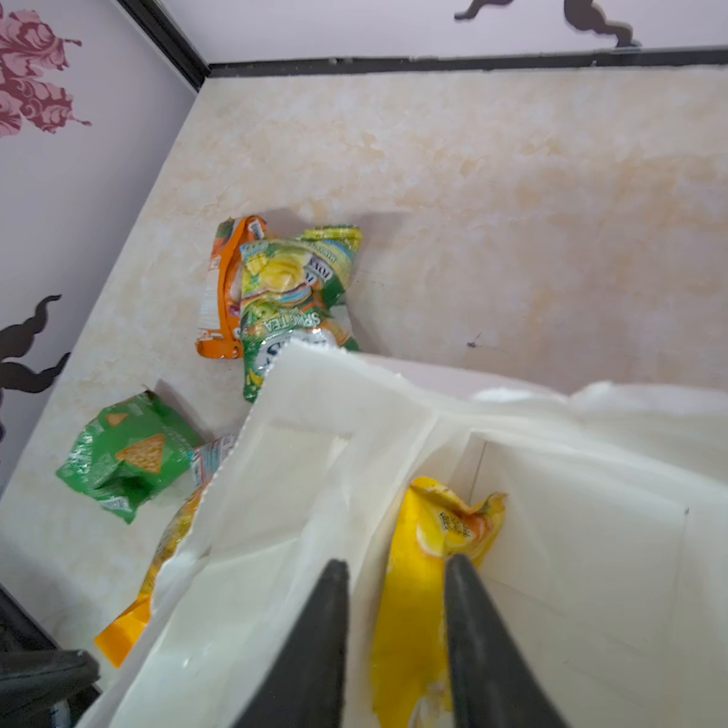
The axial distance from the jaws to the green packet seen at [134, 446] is 0.258 m.
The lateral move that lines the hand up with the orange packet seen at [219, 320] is 0.187 m to the left.
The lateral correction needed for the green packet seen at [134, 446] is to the left.
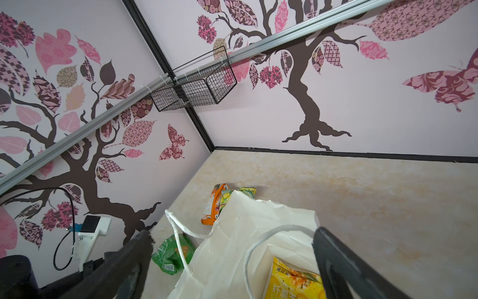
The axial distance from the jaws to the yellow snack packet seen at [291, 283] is 0.133 m.
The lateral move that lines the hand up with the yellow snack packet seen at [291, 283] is 0.132 m to the right.
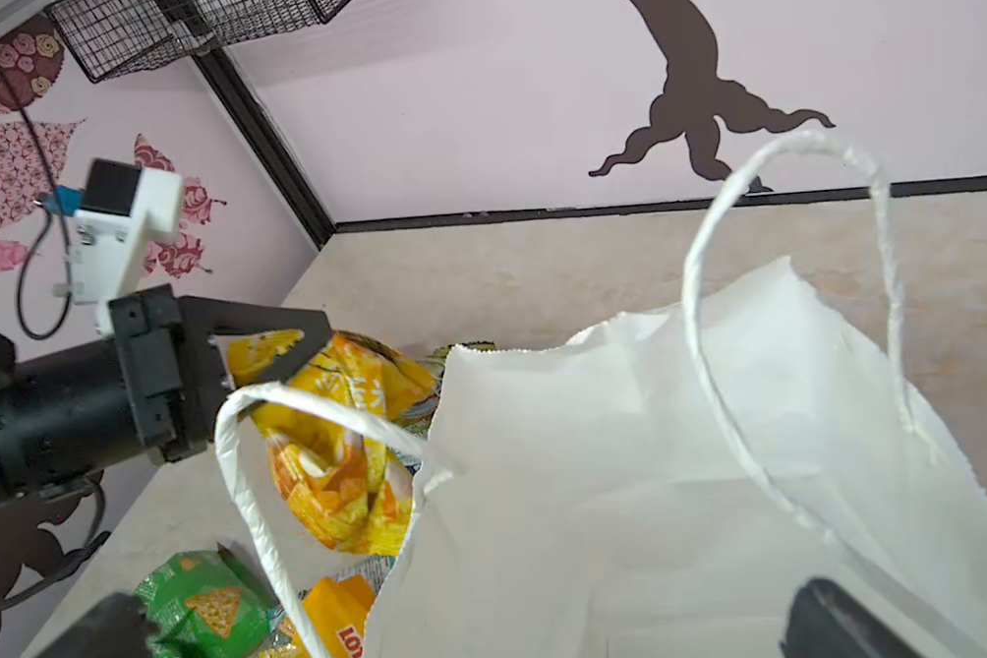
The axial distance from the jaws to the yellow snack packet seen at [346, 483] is 0.198 m.
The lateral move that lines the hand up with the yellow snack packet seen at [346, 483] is 0.061 m to the left.
